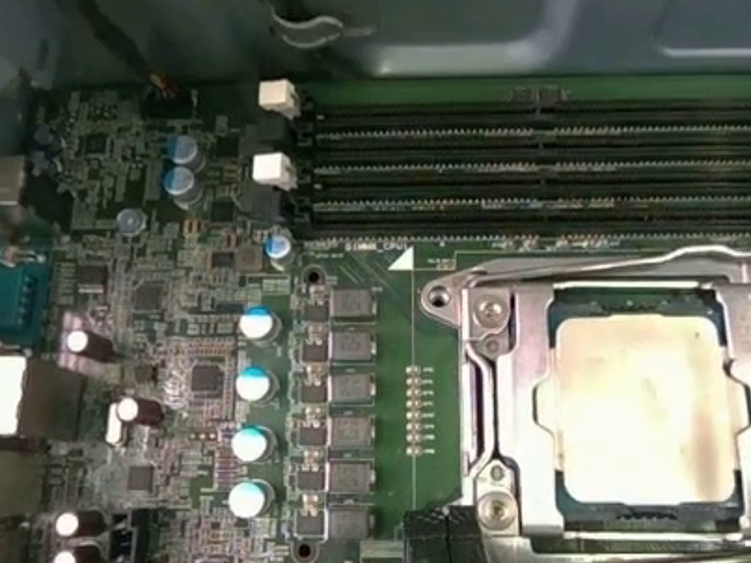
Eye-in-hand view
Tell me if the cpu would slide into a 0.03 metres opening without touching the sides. No.
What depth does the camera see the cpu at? 0.170 metres.
